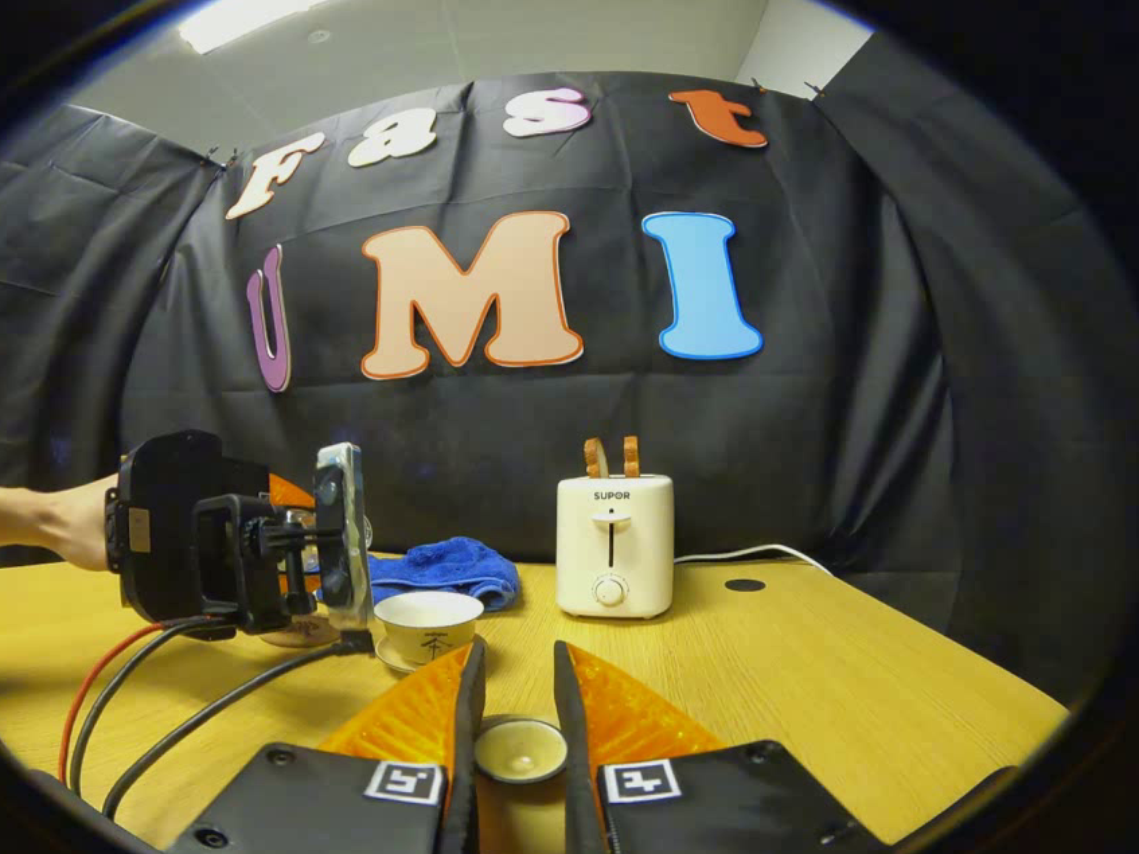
If you measured from the camera, would the blue cloth or the white toaster be closer?
A. the white toaster
B. the blue cloth
A
Ignore everything else; how wide is the white toaster?
A. 22.5 cm
B. 12.2 cm
C. 41.4 cm
B
Tell me how far into the scene the white teacup located at <430, 617> sits, measured from the camera.
A. 3.6 cm
B. 31.1 cm
C. 7.4 cm
D. 15.2 cm
B
